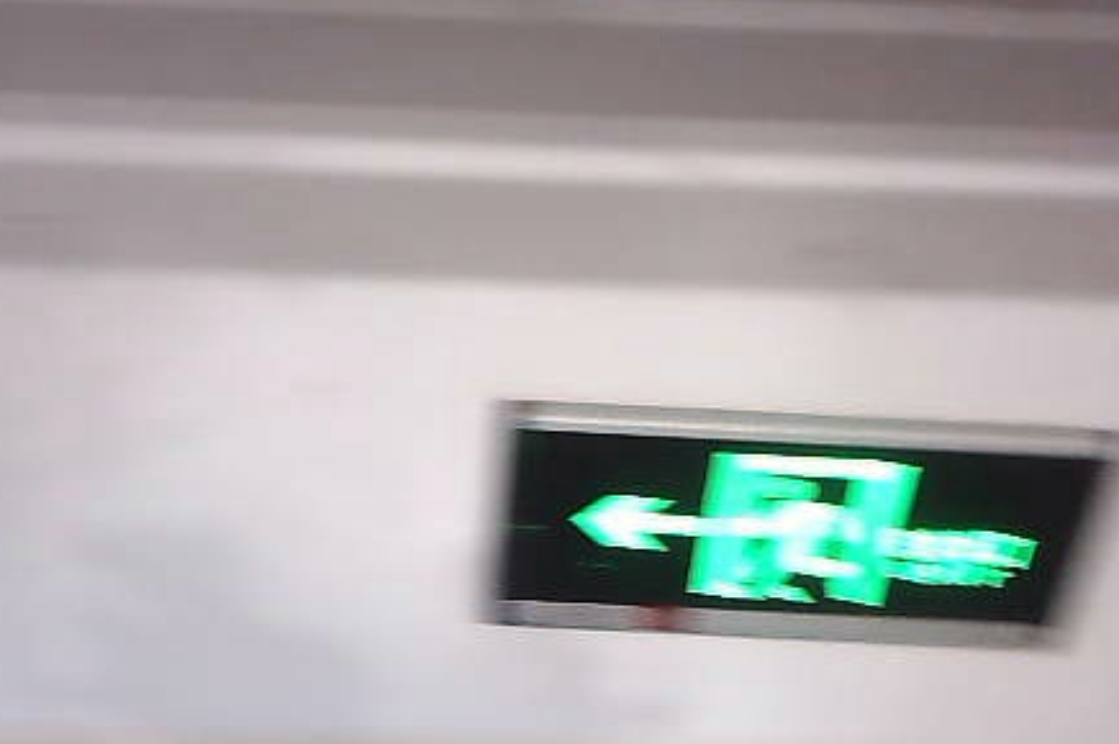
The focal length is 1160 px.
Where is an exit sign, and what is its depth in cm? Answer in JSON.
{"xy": [653, 519], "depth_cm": 72.9}
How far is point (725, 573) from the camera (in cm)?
74.8
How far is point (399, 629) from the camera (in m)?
0.77
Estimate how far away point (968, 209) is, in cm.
65.3
